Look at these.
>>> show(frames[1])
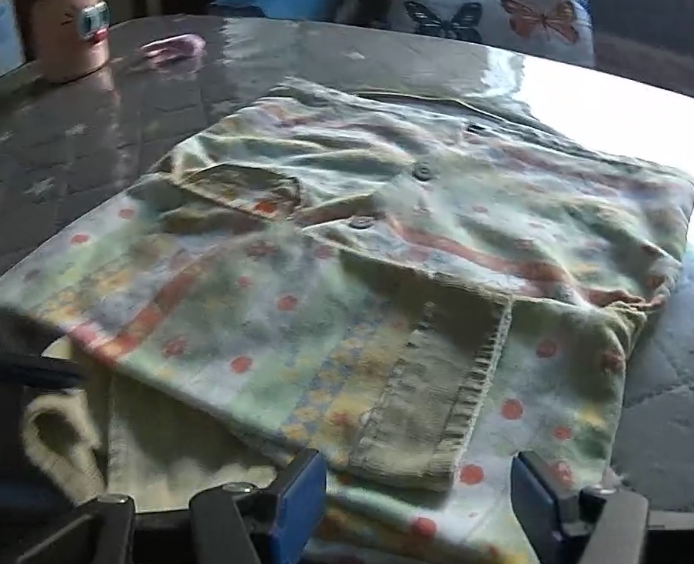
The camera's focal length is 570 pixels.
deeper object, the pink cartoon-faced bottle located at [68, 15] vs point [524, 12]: Point [524, 12]
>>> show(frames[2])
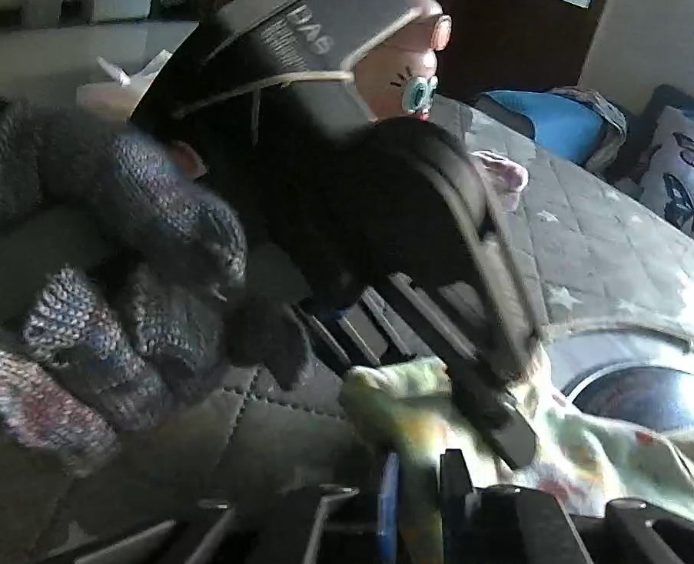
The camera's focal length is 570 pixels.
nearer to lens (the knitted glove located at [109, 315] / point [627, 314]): The knitted glove located at [109, 315]
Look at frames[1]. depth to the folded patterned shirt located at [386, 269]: 25.3 cm
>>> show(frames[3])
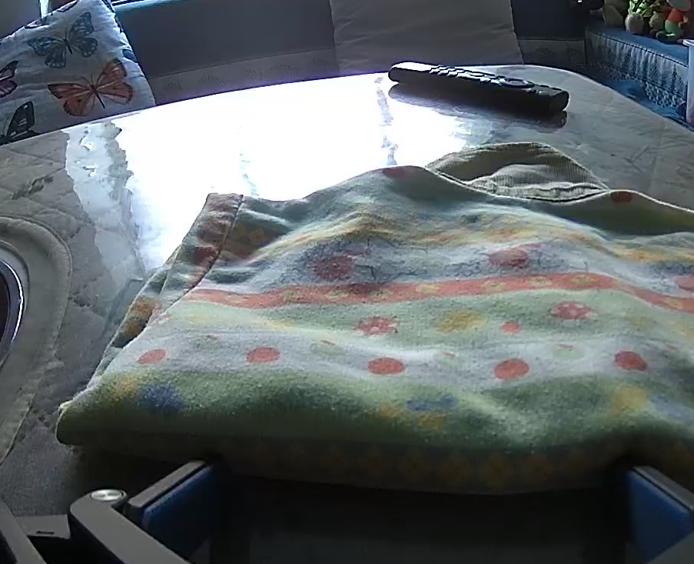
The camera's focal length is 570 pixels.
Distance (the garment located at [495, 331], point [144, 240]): 20.2 cm
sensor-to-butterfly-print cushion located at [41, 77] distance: 135.8 cm
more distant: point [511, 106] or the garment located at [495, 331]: Point [511, 106]
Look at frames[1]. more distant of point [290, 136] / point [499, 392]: Point [290, 136]
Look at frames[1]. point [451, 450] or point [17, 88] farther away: Point [17, 88]
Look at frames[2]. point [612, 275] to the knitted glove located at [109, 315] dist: 40.3 cm
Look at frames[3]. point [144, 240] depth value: 28.2 cm
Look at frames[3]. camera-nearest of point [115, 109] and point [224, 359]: Point [224, 359]
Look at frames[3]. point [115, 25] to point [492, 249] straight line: 164.2 cm
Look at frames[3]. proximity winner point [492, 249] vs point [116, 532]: Point [116, 532]
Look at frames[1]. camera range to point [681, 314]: 24.6 cm
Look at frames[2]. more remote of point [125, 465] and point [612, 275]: Point [612, 275]
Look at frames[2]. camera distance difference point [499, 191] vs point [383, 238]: 35.8 cm
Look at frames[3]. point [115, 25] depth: 146.3 cm
